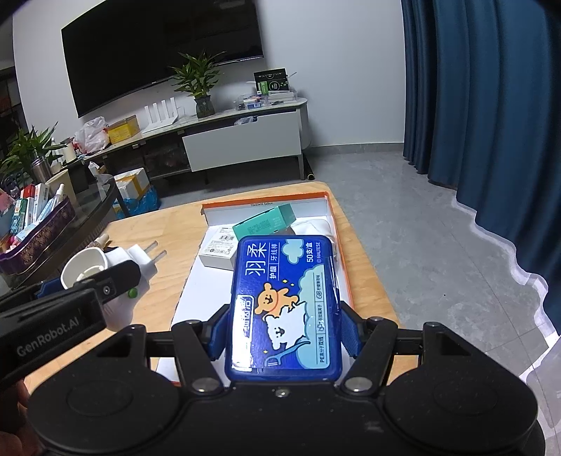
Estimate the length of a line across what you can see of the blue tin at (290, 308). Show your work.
Actual span: about 5.2 cm
Opposite edges: (230, 308), (339, 308)
Apparent span = 339 - 230 = 109 px
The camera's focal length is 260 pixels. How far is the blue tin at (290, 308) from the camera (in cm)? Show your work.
Depth = focal length * actual span / apparent span = 260 * 5.2 / 109 = 12.4 cm
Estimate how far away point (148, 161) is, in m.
1.369
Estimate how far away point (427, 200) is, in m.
1.170
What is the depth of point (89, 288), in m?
0.100
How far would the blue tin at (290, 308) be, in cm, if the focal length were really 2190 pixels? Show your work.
Depth = focal length * actual span / apparent span = 2190 * 5.2 / 109 = 104.5 cm
